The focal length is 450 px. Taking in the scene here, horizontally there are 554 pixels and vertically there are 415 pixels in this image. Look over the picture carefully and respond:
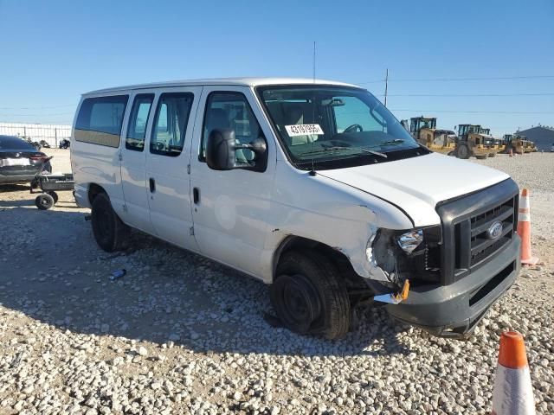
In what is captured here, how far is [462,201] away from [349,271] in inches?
40.2

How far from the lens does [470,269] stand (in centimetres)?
324

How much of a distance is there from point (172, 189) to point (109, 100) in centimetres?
217

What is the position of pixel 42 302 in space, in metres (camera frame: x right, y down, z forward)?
(-2.47, 1.00, 4.74)

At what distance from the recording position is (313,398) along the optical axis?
3096mm

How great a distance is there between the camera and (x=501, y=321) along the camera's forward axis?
13.3 ft

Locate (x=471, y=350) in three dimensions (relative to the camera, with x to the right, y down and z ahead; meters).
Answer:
(1.58, 1.17, 3.65)

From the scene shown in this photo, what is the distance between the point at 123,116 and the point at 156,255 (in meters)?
1.91

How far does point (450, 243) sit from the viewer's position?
9.95 ft

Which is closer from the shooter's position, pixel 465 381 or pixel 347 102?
pixel 465 381

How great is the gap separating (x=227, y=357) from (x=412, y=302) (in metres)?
1.55

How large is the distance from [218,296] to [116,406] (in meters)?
1.91

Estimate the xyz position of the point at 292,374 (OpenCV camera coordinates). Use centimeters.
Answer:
(11, 126, 337)

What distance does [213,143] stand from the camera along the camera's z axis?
3537 millimetres

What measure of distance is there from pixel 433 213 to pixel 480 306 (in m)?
0.88

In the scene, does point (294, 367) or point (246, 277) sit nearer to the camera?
point (294, 367)

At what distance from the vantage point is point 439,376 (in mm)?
3314

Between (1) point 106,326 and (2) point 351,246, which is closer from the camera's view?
(2) point 351,246

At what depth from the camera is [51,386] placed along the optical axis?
10.6 ft

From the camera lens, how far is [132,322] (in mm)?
4289

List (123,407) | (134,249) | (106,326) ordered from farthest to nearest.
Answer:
(134,249)
(106,326)
(123,407)

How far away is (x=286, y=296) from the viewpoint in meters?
3.94

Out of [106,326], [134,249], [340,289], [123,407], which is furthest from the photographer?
[134,249]
